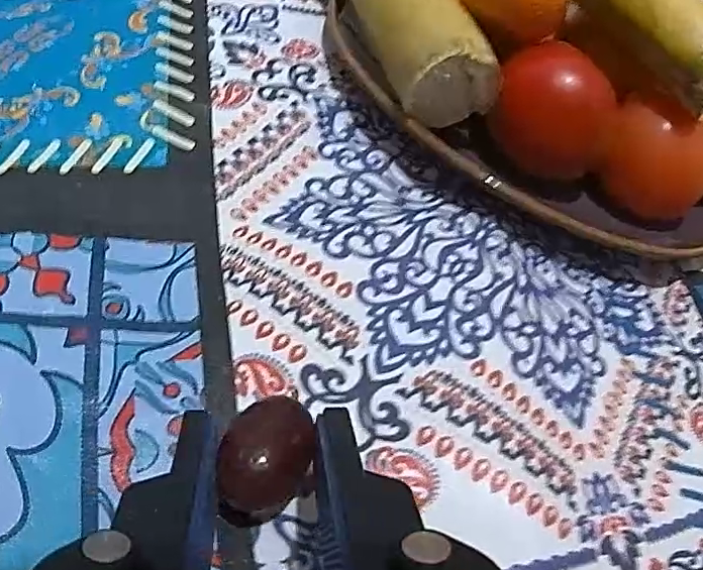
Operator: From where this photo was taken, how far away is pixel (64, 251)? (Unit: m) Just the number.
Robot: 0.153
Operator: How far does the camera sit from pixel (514, 255)? (Unit: m) Just the number.
Robot: 0.189
Operator: What depth would a depth sensor at the camera report for pixel (78, 194)? (Unit: m) Just the number.
Robot: 0.169
Operator: Camera-to-pixel (171, 38) range? (Unit: m) Just the number.
Robot: 0.214
Operator: Estimate how far from the lens pixel (700, 264) is. (Unit: m) Just the number.
Robot: 0.222
Operator: Depth reading at pixel (692, 408)? (Unit: m) Just the number.
Robot: 0.177
Operator: Give me the range from the camera to pixel (17, 510). (Unit: m) Just the number.
Robot: 0.109
